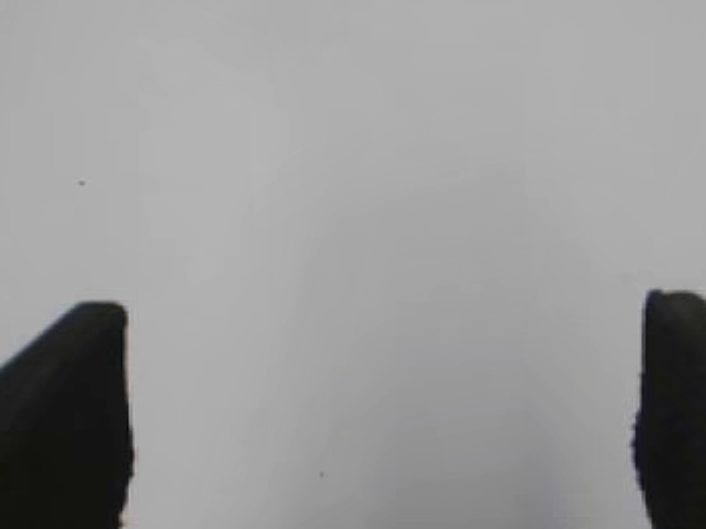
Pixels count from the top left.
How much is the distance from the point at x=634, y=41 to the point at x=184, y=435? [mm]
About 270 millimetres

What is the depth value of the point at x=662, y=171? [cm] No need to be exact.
About 41 centimetres

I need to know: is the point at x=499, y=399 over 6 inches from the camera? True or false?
True

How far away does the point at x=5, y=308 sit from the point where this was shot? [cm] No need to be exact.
About 37 centimetres

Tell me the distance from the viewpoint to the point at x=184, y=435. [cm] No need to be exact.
About 35 centimetres

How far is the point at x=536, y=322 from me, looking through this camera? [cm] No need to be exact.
About 38 centimetres

